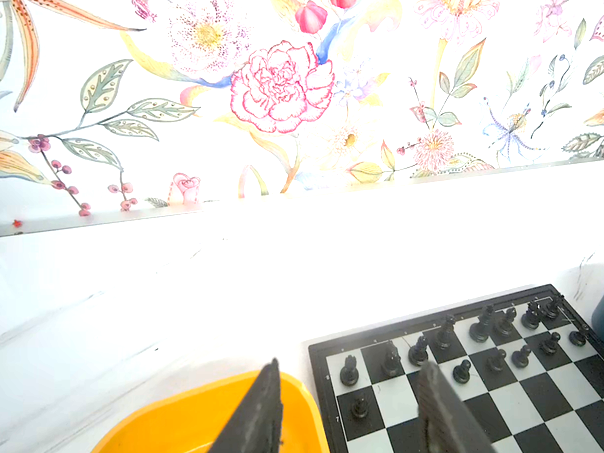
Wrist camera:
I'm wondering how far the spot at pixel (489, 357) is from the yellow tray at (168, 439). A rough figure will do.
About 0.30 m.

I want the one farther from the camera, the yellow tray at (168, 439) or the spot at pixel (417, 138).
The spot at pixel (417, 138).

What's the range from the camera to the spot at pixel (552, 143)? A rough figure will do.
About 0.65 m.

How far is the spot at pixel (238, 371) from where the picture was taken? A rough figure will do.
About 0.37 m.

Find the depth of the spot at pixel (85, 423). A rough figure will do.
About 0.34 m.

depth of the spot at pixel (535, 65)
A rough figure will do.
About 0.54 m.

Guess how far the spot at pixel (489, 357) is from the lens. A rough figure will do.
About 0.33 m.

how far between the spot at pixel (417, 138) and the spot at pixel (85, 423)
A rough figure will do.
About 0.57 m.

